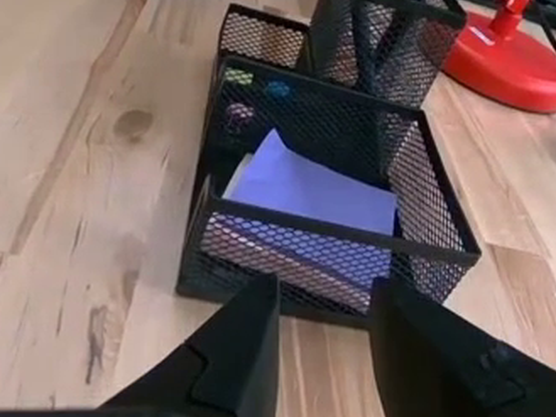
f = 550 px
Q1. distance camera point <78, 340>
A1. Approximately 186mm.

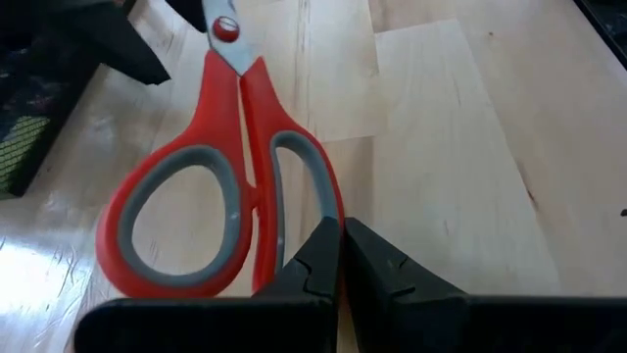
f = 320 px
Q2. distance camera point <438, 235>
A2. Approximately 108mm.

